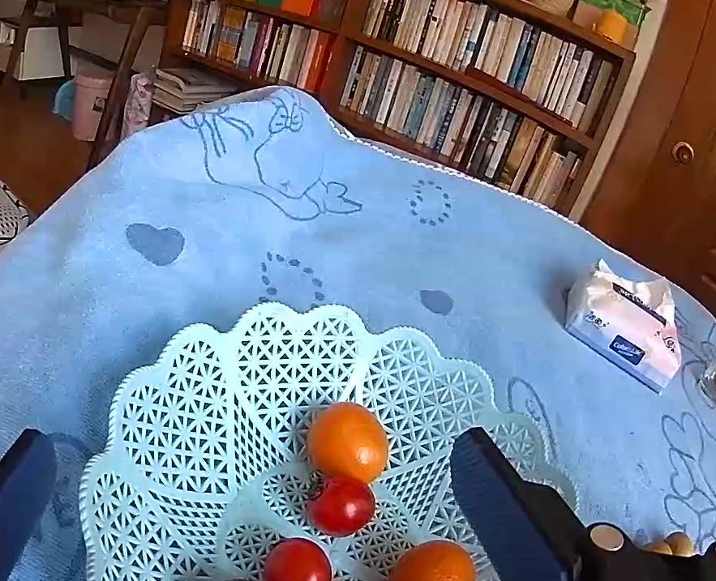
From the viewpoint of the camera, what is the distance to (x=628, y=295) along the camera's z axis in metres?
0.44

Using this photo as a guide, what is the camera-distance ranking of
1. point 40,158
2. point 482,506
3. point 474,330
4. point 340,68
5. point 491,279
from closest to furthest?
point 482,506 < point 474,330 < point 491,279 < point 340,68 < point 40,158

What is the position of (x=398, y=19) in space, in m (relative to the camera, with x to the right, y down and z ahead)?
(0.160, -0.821, 1.368)

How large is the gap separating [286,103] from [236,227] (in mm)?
146

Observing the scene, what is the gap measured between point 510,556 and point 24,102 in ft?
10.20

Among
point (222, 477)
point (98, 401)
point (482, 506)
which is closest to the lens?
point (482, 506)

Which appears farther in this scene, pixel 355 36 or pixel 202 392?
pixel 355 36

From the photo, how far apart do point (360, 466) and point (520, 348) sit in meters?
0.22

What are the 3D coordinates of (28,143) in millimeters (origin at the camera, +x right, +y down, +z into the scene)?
(-1508, -713, 1895)

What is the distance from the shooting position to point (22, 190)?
1.58 metres

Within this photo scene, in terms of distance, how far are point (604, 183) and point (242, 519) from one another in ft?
4.94

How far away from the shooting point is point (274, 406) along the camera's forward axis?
9.24 inches

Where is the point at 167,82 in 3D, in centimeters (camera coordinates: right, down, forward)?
(-73.0, -84.8, 177.3)

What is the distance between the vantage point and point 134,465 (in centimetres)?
16.0

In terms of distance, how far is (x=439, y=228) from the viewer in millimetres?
502

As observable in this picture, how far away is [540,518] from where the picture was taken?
0.08 meters

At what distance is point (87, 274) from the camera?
214 millimetres

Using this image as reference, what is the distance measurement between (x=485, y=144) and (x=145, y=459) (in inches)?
54.41

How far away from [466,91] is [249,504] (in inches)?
54.39

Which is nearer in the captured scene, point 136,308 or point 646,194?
point 136,308

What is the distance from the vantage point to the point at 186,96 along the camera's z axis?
1.75 meters

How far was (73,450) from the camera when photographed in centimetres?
15.4

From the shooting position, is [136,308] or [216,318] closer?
[136,308]
